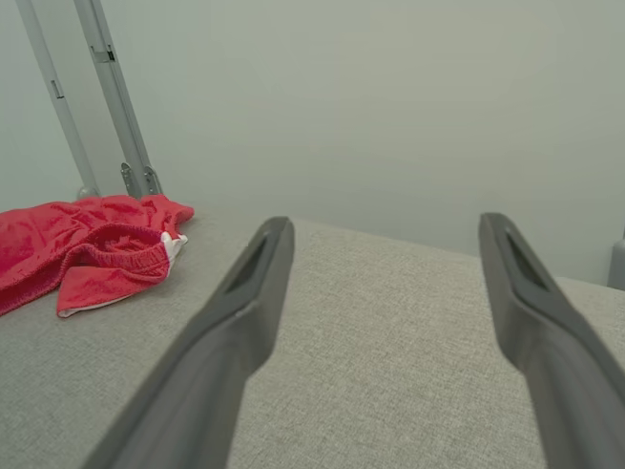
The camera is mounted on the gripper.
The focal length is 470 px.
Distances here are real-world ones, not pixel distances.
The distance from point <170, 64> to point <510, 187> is 65.0 cm.
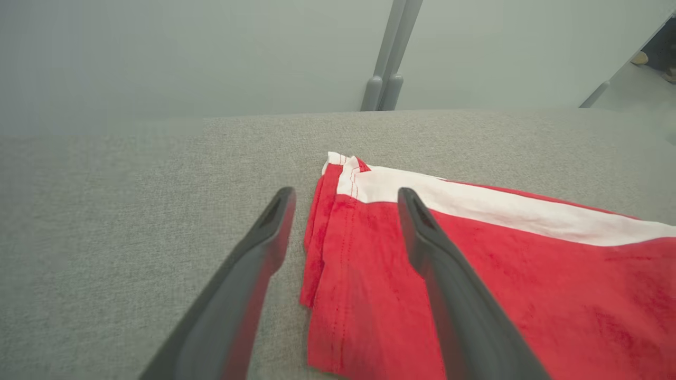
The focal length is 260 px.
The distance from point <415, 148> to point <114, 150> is 27.0 cm.
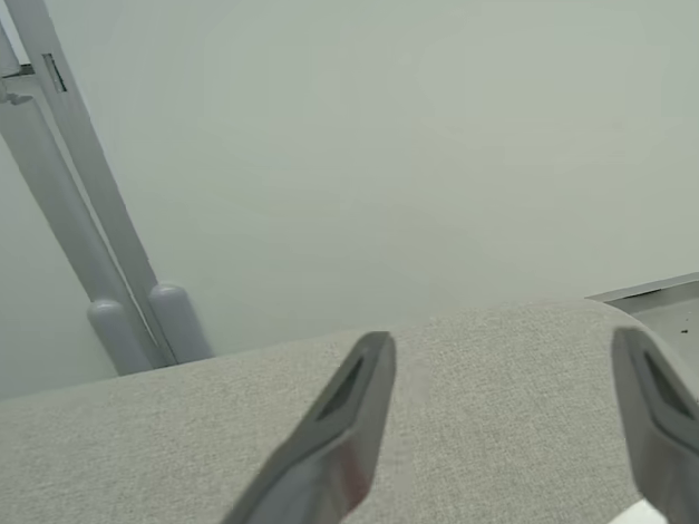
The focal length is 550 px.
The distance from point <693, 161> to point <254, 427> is 70.5 cm.
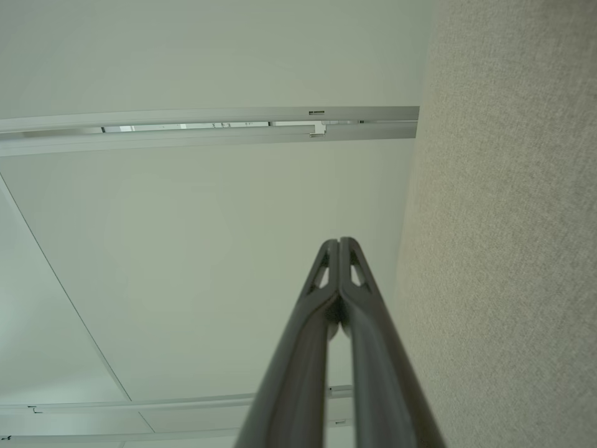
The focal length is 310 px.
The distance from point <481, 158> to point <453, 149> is 4.8 cm.
